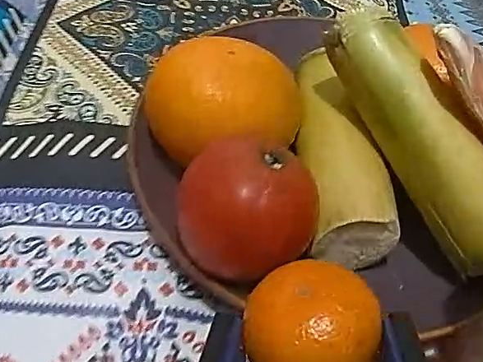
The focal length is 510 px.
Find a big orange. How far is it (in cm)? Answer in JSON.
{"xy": [211, 85], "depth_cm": 18.3}
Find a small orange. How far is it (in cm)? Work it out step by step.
Location: (312, 323)
Opposite edges: (244, 323), (381, 330)
Span in the image = √((381 - 244)² + (330 - 323)²) = 137 px
Actual span ≈ 3.1 cm
Distance from the camera = focal length · actual span / span in the image = 510 · 3.1 / 137 = 11.5 cm
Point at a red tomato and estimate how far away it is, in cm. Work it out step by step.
Location: (248, 201)
Opposite edges: (247, 137), (247, 281)
Span in the image = 281 - 137 = 144 px
Actual span ≈ 4.6 cm
Distance from the camera = focal length · actual span / span in the image = 510 · 4.6 / 144 = 16.3 cm
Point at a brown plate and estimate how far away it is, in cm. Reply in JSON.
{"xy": [417, 283], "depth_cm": 19.4}
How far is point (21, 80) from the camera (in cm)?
22.9
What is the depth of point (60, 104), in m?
0.222
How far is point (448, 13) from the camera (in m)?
0.349
